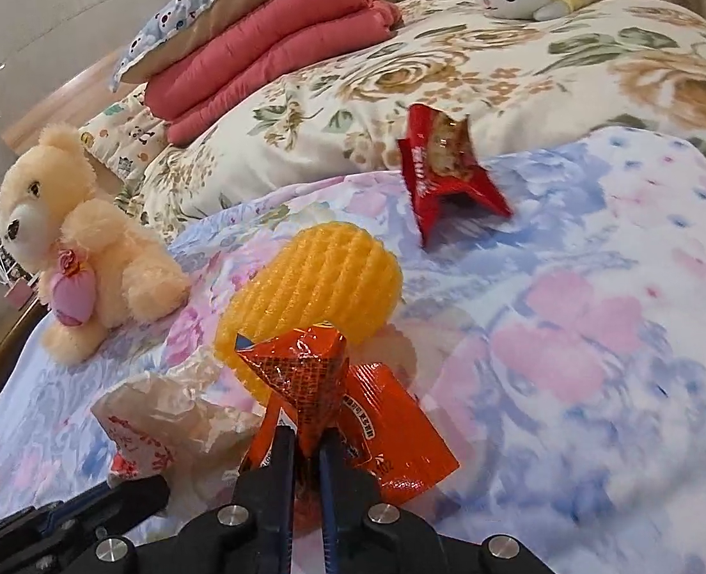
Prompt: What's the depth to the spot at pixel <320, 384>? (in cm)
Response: 10.6 cm

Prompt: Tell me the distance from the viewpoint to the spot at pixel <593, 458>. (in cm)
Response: 11.0 cm

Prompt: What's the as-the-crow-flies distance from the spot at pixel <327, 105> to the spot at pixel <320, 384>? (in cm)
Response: 45.5 cm

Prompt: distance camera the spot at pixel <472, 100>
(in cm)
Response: 36.1 cm

